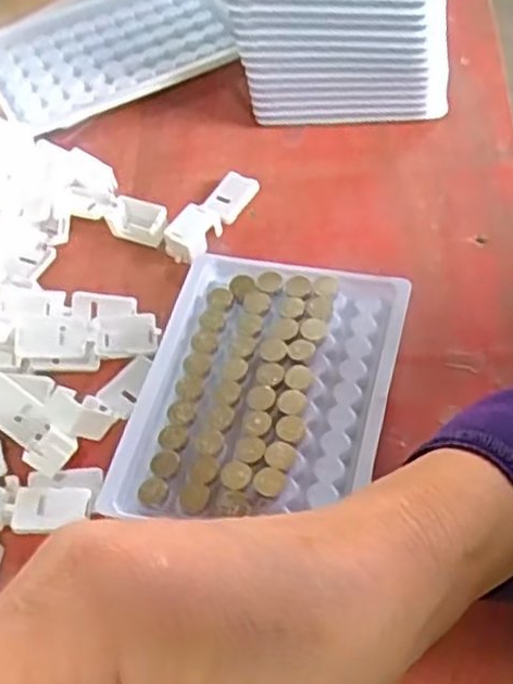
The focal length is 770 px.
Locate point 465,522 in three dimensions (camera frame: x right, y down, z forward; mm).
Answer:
(51, 45, 181)

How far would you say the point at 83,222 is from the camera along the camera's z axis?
38.0cm

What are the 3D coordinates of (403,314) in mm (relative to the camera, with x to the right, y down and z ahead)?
(63, -12, 327)

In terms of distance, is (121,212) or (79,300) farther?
(121,212)

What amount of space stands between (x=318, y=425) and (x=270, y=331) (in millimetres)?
47

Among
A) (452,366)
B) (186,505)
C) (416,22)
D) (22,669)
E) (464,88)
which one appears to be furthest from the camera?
(464,88)

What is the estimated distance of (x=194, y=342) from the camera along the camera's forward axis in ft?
1.07

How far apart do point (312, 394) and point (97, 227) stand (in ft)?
0.46

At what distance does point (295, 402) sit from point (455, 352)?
73 mm

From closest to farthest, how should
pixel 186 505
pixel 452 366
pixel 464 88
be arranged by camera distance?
pixel 186 505 → pixel 452 366 → pixel 464 88

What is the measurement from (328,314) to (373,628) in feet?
0.62

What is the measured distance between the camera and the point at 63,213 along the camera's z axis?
0.37 metres

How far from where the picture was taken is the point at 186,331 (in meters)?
0.34

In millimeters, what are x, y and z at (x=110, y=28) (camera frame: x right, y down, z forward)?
(-76, -167, 449)

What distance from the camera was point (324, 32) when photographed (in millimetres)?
365

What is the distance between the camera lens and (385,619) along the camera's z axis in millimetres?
157

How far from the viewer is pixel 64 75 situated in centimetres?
42.8

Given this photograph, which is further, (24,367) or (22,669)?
(24,367)

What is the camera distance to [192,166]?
1.322 ft

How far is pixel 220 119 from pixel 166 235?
100 millimetres

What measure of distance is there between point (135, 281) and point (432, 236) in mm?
138

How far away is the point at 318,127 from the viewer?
41.0 cm

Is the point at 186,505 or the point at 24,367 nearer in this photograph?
the point at 186,505
